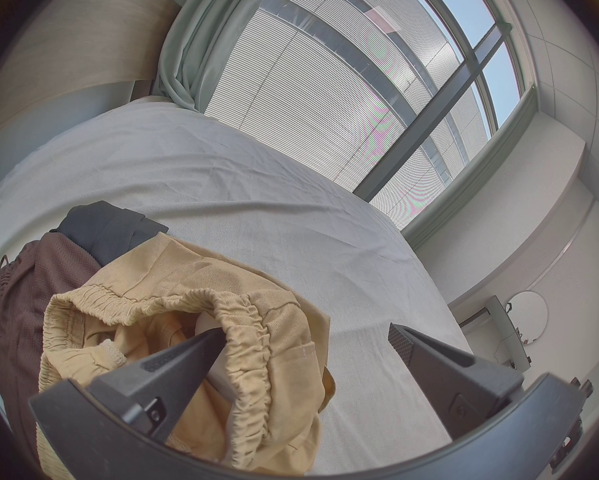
Operator: Depth to the surface at [415, 181], please. Tell me briefly.
Robot: Approximately 135.2 centimeters.
Operator: What's the distance to the surface at [437, 182] from the camera position? Tell me briefly.
Robot: It's about 138.1 centimeters away.
Operator: Which is the more distant of the surface at [274, 360] and the surface at [384, 380]? Tell me briefly.
Robot: The farther one is the surface at [384, 380].
Operator: What is the distance between the camera and the surface at [391, 240]? Tell me briefly.
Robot: It's about 98.6 centimeters away.
Operator: Tell me which of the surface at [399, 129] and the surface at [199, 140] sits nearer to the lens. Tell me briefly.
Robot: The surface at [199, 140], I think.
Operator: Distance of the surface at [274, 360] relative to the surface at [199, 140]? Tell me briefly.
Robot: Close to 66.0 centimeters.
Operator: Please compute the straight-line distance between the surface at [384, 380] and the surface at [415, 181]. Tell me briefly.
Robot: ~161.7 centimeters
